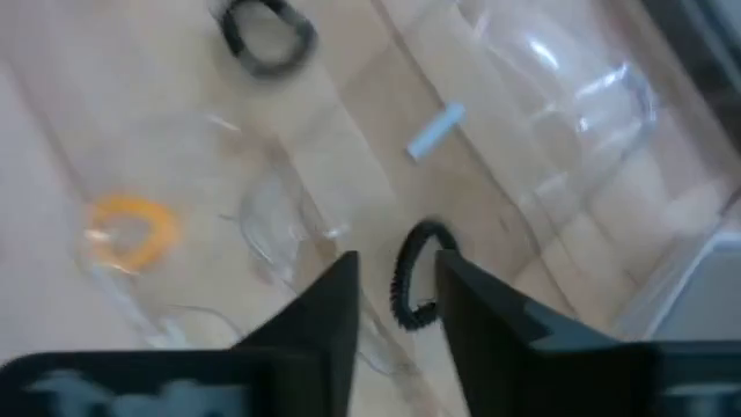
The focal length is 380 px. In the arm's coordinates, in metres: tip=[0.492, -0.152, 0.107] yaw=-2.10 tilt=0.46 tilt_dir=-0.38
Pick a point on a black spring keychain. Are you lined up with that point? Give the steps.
Black spring keychain: at (412, 319)
Where the gripper would land: (401, 260)
Error right in the picture: about 0.006 m
Error up in the picture: about -0.034 m
Picture right, in the arm's axes = (cos(yaw), sin(yaw)) = (cos(-2.10), sin(-2.10)) = (-0.505, -0.863)
Picture up, in the arm's axes = (-sin(yaw), cos(yaw)) = (0.863, -0.505)
Move = error right * picture right + error up * picture up = 0.006 * (-0.505, -0.863) + (-0.034) * (0.863, -0.505) = (-0.032, 0.012) m
Target = tip + move = (0.492, -0.152) + (-0.032, 0.012) = (0.460, -0.140) m
Distance to move = sqrt((-0.032)^2 + 0.012^2) = 0.034 m
Lined up (within 0.02 m)? 0.034 >= 0.02, so no
